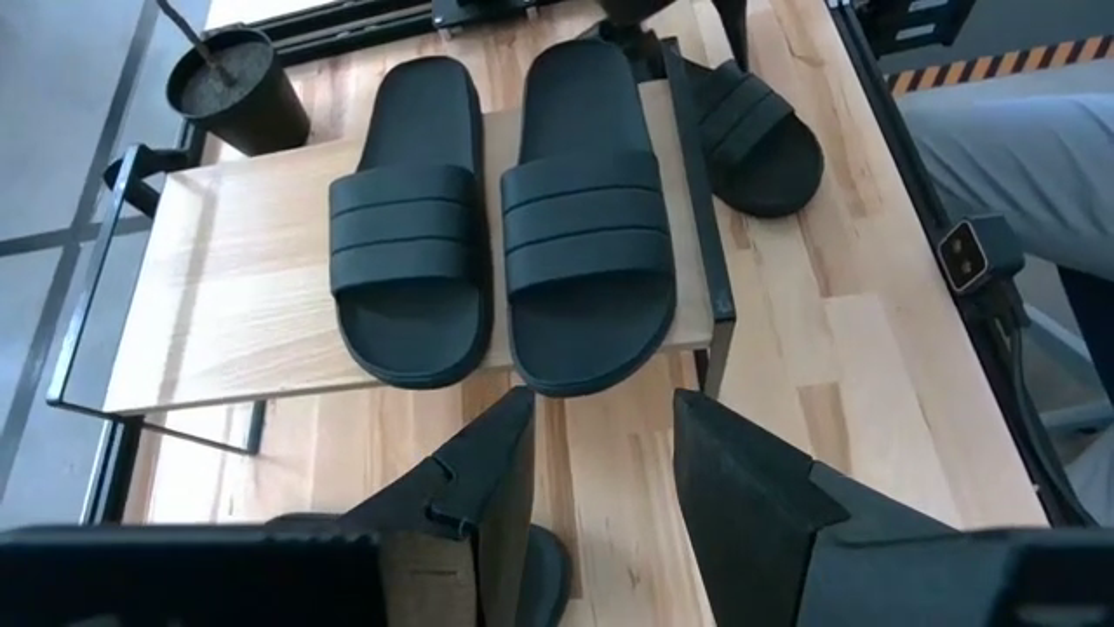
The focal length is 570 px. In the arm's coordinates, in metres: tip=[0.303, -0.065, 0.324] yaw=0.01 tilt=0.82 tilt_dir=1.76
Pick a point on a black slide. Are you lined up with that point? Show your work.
Black slide: pixel (408, 223)
Where the gripper would land, going straight down: (667, 545)
Gap right in the image ≈ -0.122 m
Gap up in the image ≈ 0.153 m
Image right, in the arm's axes = (cos(yaw), sin(yaw)) = (cos(0.01), sin(0.01)) = (1.000, 0.010)
Image up, in the arm's axes = (-sin(yaw), cos(yaw)) = (-0.010, 1.000)
Move = gap right × image right + gap up × image up = -0.122 × (1.000, 0.010) + 0.153 × (-0.010, 1.000) = (-0.124, 0.152) m
Goal = tip + move = (0.303, -0.065) + (-0.124, 0.152) = (0.179, 0.087) m
Length of the move = √((-0.124)² + 0.152²) = 0.196 m
Lined up (within 0.02 m)? 0.196 ≥ 0.02, so no
